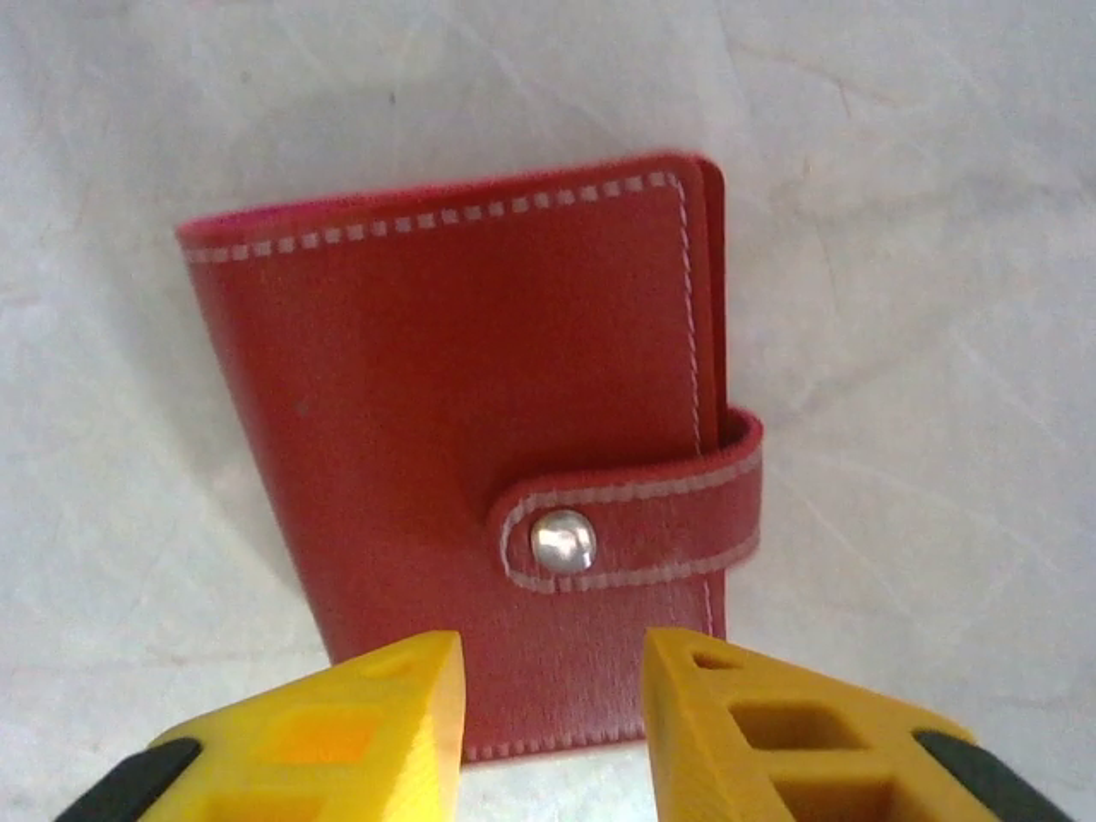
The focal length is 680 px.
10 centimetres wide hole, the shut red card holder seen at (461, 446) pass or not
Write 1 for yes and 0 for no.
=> 1
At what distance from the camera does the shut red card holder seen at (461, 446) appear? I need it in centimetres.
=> 10
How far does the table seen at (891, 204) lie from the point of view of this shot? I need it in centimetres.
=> 10
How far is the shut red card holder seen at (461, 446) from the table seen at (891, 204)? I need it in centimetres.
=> 8
